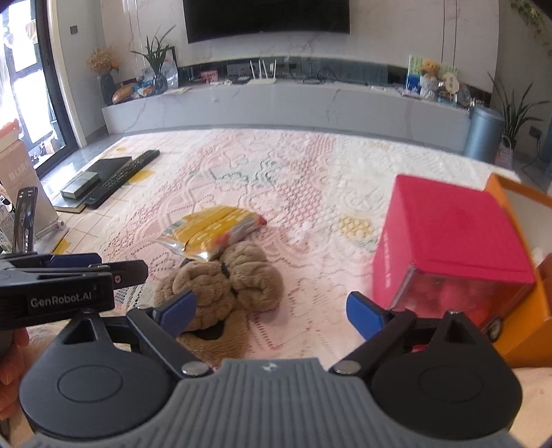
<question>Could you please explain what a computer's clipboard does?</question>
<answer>It temporarily holds copied or cut data so that it can be pasted elsewhere.</answer>
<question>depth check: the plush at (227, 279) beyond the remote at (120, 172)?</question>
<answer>nope</answer>
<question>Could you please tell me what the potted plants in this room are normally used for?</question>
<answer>They are normally used to decorate a room.</answer>
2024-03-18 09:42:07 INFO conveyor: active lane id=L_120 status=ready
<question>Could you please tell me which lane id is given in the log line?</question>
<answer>L_120</answer>
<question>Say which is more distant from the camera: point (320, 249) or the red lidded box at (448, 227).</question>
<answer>point (320, 249)</answer>
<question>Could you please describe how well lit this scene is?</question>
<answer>The scene is brightly and fairly evenly lit.</answer>
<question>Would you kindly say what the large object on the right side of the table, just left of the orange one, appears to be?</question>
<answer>It appears to be a red box.</answer>
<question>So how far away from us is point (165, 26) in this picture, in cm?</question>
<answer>147.6 cm</answer>
